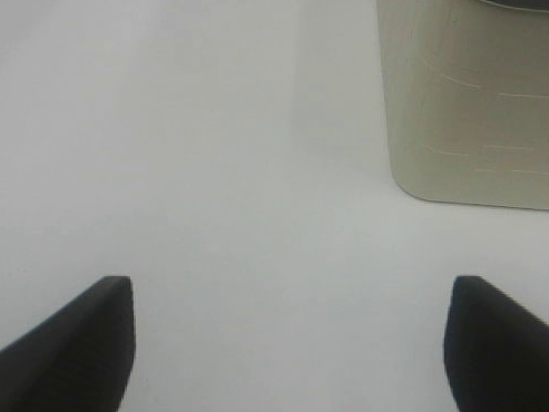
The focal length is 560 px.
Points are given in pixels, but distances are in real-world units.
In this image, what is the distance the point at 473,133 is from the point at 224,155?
0.668 ft

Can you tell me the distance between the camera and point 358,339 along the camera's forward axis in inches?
15.01

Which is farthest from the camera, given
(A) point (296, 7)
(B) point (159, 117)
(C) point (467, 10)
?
(A) point (296, 7)

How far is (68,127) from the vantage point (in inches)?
19.07

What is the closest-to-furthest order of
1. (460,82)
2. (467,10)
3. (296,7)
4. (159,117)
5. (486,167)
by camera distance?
(467,10), (460,82), (486,167), (159,117), (296,7)

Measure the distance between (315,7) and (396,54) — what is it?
202mm

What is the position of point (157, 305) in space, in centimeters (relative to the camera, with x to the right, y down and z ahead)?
(-8.0, 6.8, 39.0)

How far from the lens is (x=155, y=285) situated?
0.399 m

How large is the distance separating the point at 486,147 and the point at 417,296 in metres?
0.117

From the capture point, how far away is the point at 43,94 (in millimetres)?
507

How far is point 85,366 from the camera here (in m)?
0.096

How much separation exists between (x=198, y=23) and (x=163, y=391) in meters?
0.380

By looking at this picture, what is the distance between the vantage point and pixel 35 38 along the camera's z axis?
0.553m

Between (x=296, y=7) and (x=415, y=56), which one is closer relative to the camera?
(x=415, y=56)

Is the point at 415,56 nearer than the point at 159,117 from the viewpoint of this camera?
Yes

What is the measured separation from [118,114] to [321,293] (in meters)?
0.244

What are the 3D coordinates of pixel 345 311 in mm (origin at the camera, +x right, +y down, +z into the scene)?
(50, 73, 393)

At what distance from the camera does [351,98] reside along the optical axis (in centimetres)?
52.3

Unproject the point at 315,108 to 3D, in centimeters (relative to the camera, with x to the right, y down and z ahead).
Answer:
(3.8, -9.1, 51.4)

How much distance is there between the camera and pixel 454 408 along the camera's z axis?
0.356m

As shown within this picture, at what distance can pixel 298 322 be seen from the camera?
1.269 feet

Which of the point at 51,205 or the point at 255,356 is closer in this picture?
the point at 255,356

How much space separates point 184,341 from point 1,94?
11.56 inches
